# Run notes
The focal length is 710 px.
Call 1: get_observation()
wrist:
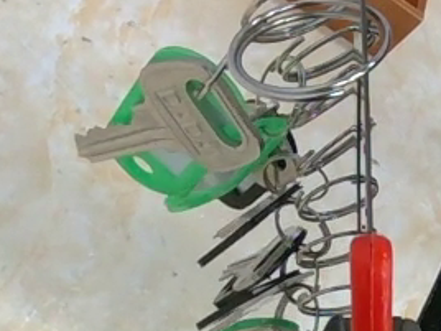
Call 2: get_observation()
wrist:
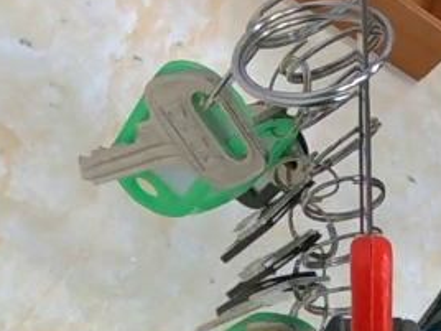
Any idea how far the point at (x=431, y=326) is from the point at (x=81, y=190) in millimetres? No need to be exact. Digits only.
217

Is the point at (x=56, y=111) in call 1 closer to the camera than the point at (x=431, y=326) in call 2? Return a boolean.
false

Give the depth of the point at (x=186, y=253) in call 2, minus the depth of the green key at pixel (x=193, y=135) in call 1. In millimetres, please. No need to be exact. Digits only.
180

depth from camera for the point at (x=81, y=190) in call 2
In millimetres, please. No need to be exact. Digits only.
372

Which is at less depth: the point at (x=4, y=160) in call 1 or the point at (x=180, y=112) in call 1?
point at (x=180, y=112) in call 1

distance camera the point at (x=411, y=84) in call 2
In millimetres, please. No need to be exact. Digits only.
493

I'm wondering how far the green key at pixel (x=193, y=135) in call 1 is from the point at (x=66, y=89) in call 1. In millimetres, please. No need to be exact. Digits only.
202

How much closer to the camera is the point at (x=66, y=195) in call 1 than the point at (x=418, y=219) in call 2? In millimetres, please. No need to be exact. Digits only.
82

